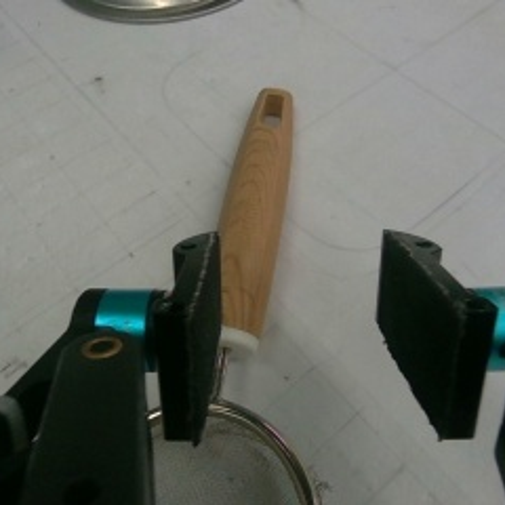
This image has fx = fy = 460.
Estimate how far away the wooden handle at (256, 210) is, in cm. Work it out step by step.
True span: about 2.1 cm
Opposite edges: (224, 205), (282, 215)
Apparent span = sqrt((282 - 224)^2 + (215 - 205)^2) = 59 px
Depth = focal length * true span / apparent span = 460 * 2.1 / 59 = 16.4 cm
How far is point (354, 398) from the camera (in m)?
0.14
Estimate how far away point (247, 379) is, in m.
0.15
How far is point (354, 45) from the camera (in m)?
0.23
